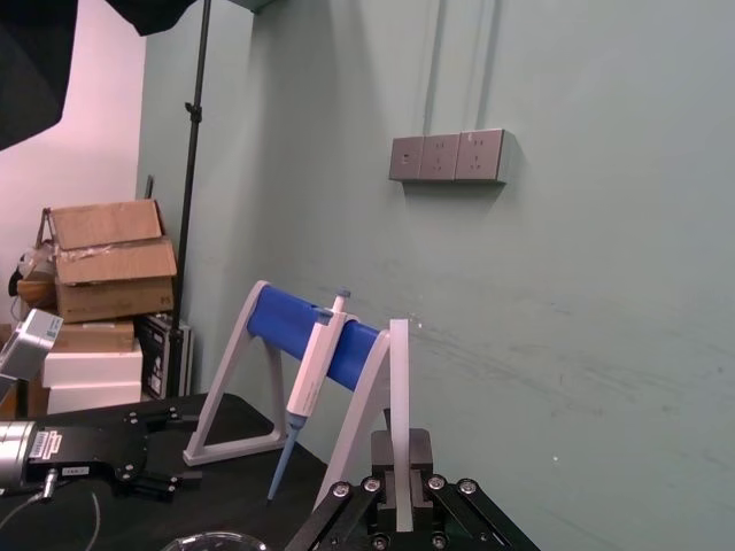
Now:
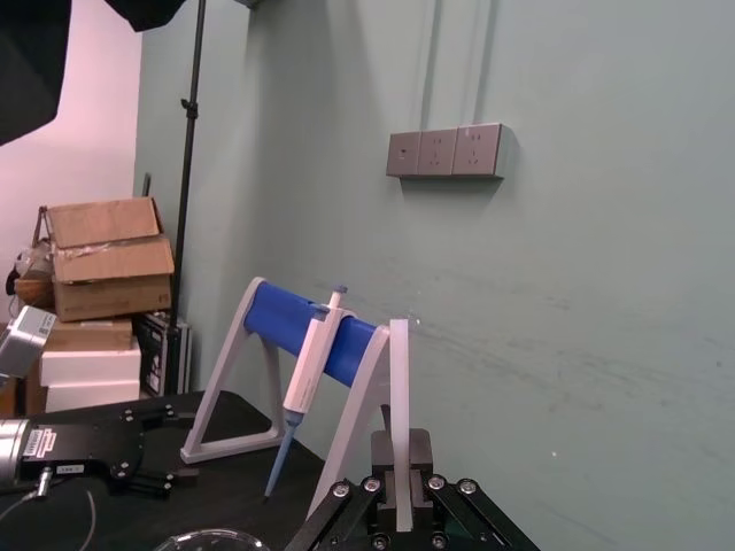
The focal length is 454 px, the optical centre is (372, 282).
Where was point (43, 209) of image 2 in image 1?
[46, 211]
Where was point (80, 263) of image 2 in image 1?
[83, 265]
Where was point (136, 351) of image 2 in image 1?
[137, 353]
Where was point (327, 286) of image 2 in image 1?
[330, 289]
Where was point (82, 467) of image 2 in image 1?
[87, 469]
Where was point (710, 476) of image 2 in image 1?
[711, 482]
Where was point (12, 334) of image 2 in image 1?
[20, 337]
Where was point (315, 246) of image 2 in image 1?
[317, 249]
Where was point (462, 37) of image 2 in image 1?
[465, 43]
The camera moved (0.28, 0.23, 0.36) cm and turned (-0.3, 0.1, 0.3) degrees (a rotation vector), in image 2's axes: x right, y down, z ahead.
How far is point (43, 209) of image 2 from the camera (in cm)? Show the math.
Same point in image 1: (46, 211)
Lens distortion: small
Corrected for the turn = (46, 211) rotated by (0.3, -0.1, -0.3) degrees = (44, 210)
Disparity in x = 44 - 43 = 1 px, too small to triangulate
Estimated depth: about 162.2 cm
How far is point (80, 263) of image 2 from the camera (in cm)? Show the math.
Same point in image 1: (83, 265)
Lens distortion: small
Corrected for the turn = (83, 265) rotated by (0.3, -0.1, -0.3) degrees = (82, 264)
Disparity in x = 82 - 80 = 2 px, too small to triangulate
Estimated depth: about 159.4 cm
